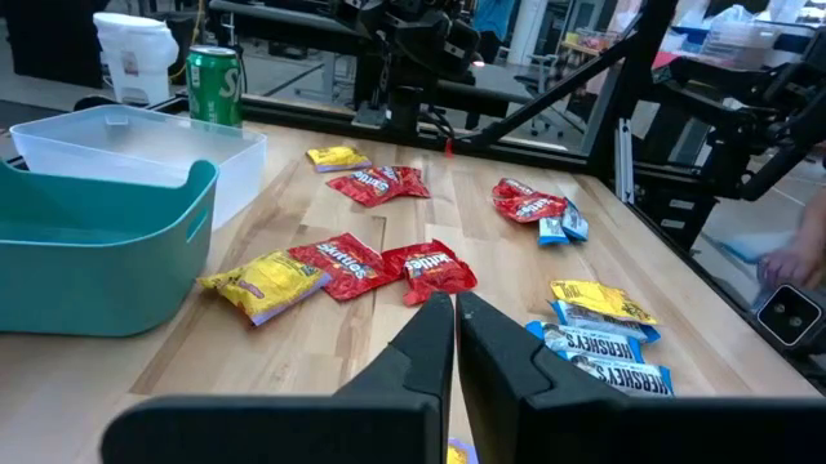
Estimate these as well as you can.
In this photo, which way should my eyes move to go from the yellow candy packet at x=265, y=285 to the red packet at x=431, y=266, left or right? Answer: right
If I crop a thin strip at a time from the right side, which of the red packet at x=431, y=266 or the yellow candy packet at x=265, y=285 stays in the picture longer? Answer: the yellow candy packet
